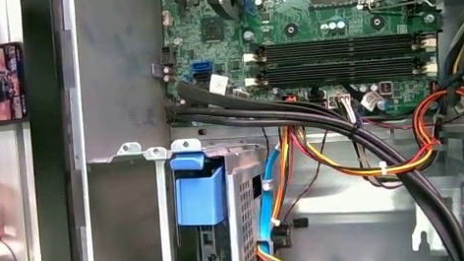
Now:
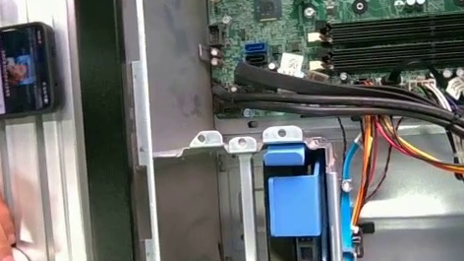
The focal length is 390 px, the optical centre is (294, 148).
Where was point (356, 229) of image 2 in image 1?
[277, 223]
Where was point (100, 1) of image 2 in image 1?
[43, 43]
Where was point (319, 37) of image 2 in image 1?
[252, 58]
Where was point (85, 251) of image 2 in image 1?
hidden
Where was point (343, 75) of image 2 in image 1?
[275, 90]
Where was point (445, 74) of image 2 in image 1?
[361, 89]
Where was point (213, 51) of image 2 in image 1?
[165, 69]
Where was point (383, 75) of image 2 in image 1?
[309, 90]
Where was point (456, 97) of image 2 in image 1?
[370, 108]
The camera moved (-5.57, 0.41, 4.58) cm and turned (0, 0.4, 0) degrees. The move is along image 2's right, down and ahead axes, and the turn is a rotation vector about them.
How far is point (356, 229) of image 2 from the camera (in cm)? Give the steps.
Match in image 1: (277, 223)
Lens distortion: small
Corrected for the turn = (277, 223) rotated by (0, -0.4, 0) degrees = (274, 223)
Disparity in x = 274 − 356 = -82 px
Pixels from centre = 274 − 294 = -20 px
Depth = (focal length × move right − pixels from centre × move ahead) ÷ disparity = (390 × (-5.57) − (-20) × 4.58) ÷ (-82) = (-2172.3 − (-91.6)) ÷ (-82) = -2080.7 ÷ (-82) = 25.4 cm
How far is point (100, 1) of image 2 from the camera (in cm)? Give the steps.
Match in image 1: (43, 43)
Lens distortion: small
Corrected for the turn = (43, 43) rotated by (0, -0.4, 0) degrees = (39, 43)
Disparity in x = 39 − 100 = -61 px
Pixels from centre = 39 − 294 = -255 px
Depth = (focal length × move right − pixels from centre × move ahead) ÷ disparity = (390 × (-5.57) − (-255) × 4.58) ÷ (-61) = (-2172.3 − (-1167.9)) ÷ (-61) = -1004.4 ÷ (-61) = 16.5 cm
